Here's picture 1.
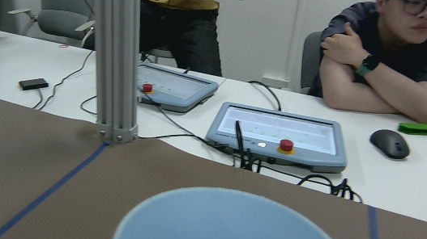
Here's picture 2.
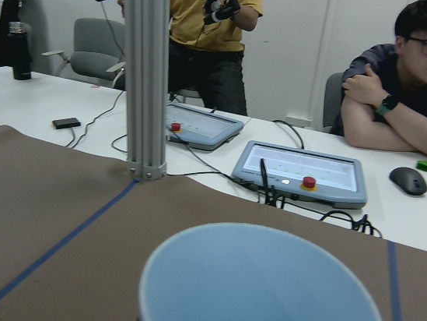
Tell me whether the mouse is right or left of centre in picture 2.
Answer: right
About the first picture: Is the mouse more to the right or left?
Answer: right
